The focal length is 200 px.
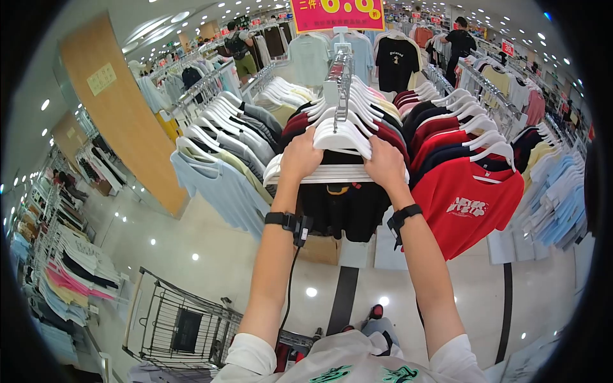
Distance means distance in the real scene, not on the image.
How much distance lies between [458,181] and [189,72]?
2.793 m

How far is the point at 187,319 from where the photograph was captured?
2.297 feet

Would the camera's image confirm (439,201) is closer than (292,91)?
Yes

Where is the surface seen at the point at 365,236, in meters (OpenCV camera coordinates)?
(0.294, 0.222, 0.849)

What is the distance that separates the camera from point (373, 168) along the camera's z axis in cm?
40.7

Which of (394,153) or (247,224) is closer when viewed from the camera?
(394,153)

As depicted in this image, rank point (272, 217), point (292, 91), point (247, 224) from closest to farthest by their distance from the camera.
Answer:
point (272, 217)
point (247, 224)
point (292, 91)

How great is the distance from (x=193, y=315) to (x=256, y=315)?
2.606 ft

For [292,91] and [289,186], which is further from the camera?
[292,91]

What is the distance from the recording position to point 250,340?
0.231 metres

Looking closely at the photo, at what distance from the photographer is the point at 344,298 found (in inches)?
48.76

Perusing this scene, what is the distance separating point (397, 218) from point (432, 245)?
0.095m

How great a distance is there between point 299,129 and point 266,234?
33.7 centimetres

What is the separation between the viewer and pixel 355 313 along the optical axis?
116.3cm

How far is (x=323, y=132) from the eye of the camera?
399 millimetres

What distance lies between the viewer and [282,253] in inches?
13.92

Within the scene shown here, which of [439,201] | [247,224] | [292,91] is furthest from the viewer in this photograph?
[292,91]

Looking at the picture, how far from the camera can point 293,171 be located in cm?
39.8

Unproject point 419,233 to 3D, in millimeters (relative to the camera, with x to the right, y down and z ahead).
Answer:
(231, 88, 326)

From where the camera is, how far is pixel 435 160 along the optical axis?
0.443 metres

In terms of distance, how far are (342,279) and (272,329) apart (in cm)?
120.0

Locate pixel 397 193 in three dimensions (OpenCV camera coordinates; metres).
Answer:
(0.200, 0.011, 0.374)

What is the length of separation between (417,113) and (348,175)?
1.275 feet
